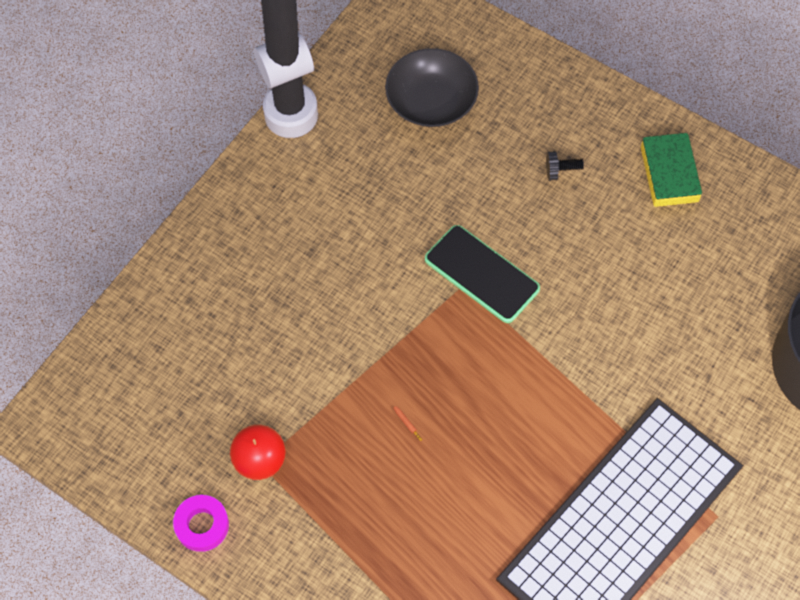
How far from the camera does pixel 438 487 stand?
5.523 ft

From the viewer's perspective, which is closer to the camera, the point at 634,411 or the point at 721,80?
the point at 634,411

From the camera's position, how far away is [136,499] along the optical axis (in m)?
1.682

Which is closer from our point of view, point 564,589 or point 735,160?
point 564,589

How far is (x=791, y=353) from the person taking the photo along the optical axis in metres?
1.664

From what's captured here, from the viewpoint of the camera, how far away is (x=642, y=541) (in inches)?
64.40

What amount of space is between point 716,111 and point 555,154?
0.898 meters

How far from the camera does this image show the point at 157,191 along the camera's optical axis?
8.438 ft

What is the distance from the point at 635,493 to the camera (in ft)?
5.449

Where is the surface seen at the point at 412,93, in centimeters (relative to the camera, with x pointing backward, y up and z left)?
(-192.3, 28.1, -1.7)

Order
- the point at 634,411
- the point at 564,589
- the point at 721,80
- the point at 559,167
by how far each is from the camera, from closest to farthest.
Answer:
the point at 564,589 → the point at 634,411 → the point at 559,167 → the point at 721,80

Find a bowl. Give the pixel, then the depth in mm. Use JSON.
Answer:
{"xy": [432, 87], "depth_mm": 1927}

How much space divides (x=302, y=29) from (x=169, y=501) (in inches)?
50.96

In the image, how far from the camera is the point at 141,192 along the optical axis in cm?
257.1

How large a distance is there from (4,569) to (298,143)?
0.898m

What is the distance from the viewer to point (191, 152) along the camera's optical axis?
260.7cm

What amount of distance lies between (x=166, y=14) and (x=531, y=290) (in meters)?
1.262

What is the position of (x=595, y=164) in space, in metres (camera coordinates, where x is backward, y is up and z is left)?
(-1.877, 0.180, -0.260)
